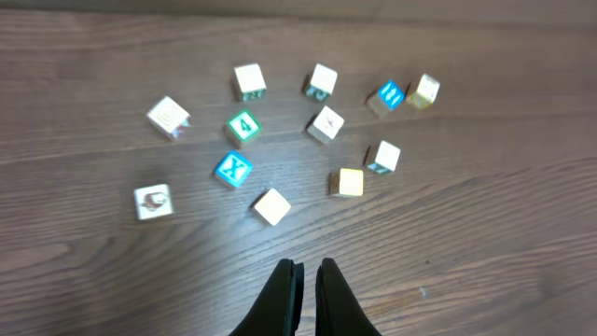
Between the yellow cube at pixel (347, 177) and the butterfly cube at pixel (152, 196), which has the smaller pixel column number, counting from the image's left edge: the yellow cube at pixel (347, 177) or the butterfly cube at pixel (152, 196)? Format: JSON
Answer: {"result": "the butterfly cube"}
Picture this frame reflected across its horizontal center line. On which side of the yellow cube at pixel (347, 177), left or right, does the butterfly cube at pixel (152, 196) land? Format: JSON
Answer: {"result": "left"}
